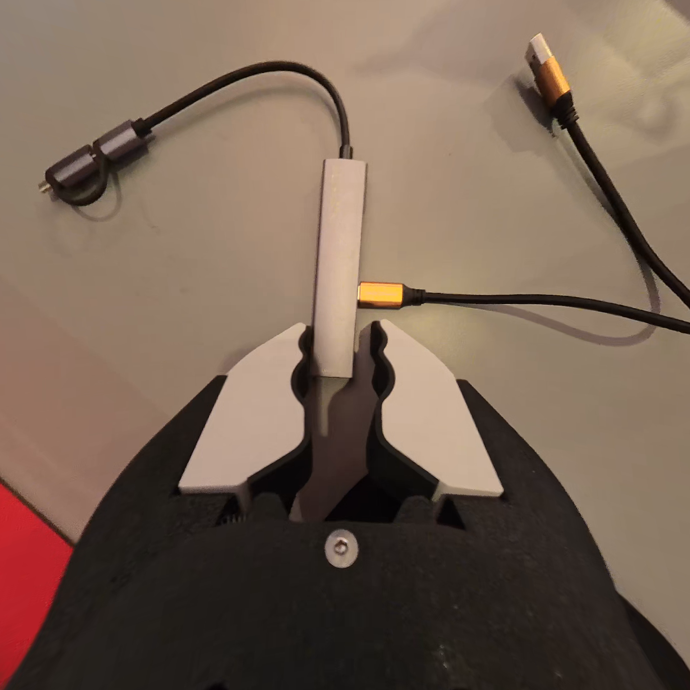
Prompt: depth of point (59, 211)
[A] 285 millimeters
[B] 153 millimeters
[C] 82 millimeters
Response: B

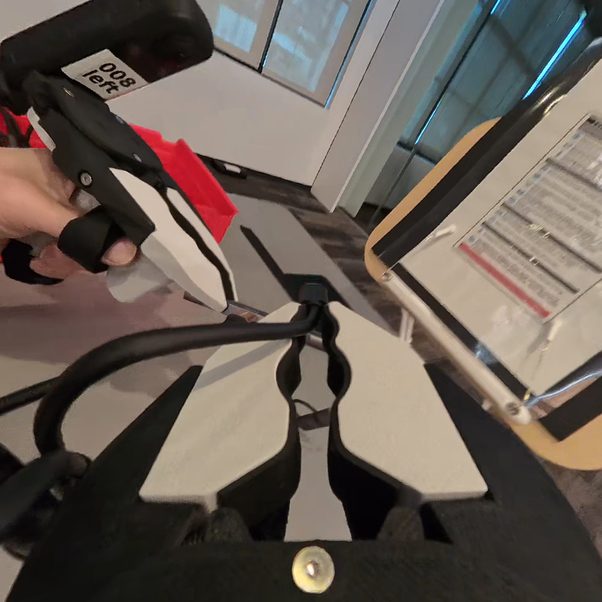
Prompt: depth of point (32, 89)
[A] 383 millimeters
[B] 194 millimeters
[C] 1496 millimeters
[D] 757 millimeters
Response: B

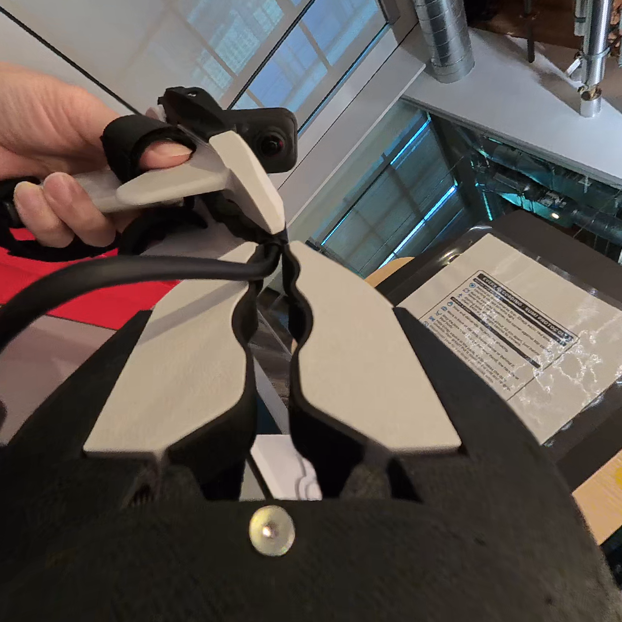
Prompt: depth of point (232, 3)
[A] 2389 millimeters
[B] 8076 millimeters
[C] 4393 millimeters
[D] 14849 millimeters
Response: A

